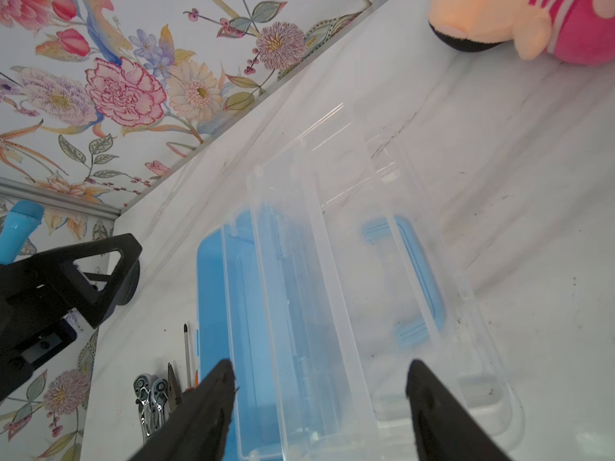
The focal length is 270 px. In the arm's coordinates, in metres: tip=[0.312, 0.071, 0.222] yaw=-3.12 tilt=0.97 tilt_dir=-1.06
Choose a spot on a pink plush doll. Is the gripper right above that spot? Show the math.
Pink plush doll: at (589, 30)
Where the gripper would land: (438, 345)
Error right in the picture ≈ 0.153 m
Error up in the picture ≈ 0.216 m
Picture right, in the arm's axes = (cos(yaw), sin(yaw)) = (cos(-3.12), sin(-3.12)) = (-1.000, -0.022)
Picture up, in the arm's axes = (-sin(yaw), cos(yaw)) = (0.022, -1.000)
Move = error right × picture right + error up × picture up = 0.153 × (-1.000, -0.022) + 0.216 × (0.022, -1.000) = (-0.148, -0.219) m
New position = tip + move = (0.312, 0.071) + (-0.148, -0.219) = (0.164, -0.148) m
Length of the move = √((-0.148)² + (-0.219)²) = 0.264 m
Lined up (within 0.02 m)? 0.264 ≥ 0.02, so no
